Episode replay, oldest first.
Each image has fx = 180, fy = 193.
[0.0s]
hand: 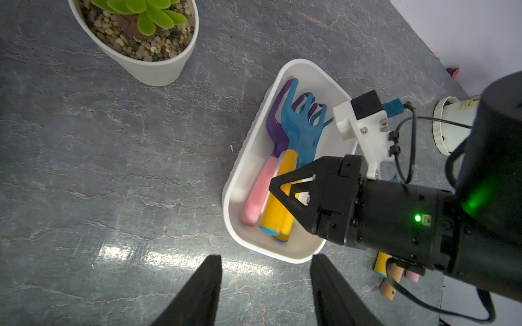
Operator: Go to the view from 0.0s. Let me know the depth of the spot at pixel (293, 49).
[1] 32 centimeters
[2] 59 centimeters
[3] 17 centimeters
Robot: 1
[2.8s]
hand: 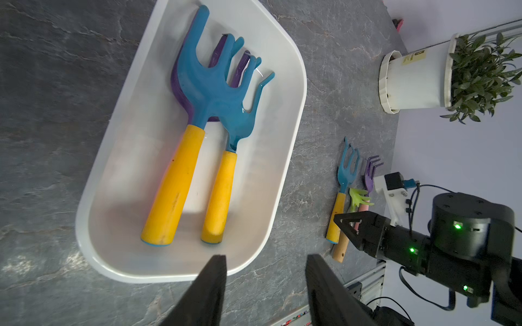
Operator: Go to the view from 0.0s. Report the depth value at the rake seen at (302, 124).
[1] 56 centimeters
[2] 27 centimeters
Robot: 2
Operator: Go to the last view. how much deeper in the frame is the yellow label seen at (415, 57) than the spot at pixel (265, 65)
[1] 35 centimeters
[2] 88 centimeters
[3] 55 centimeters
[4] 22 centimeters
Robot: 4
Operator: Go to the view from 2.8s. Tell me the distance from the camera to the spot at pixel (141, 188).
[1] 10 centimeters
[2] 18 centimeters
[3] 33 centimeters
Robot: 2
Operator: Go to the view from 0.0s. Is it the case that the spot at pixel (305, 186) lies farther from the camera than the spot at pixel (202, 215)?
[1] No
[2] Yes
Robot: 1
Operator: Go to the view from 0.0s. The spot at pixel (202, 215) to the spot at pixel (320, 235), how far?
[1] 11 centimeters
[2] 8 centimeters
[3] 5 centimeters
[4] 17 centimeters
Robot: 4
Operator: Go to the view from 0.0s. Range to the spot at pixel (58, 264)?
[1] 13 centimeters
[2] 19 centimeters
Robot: 2
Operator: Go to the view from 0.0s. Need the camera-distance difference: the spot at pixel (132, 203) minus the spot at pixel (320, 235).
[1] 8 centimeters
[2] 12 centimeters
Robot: 1
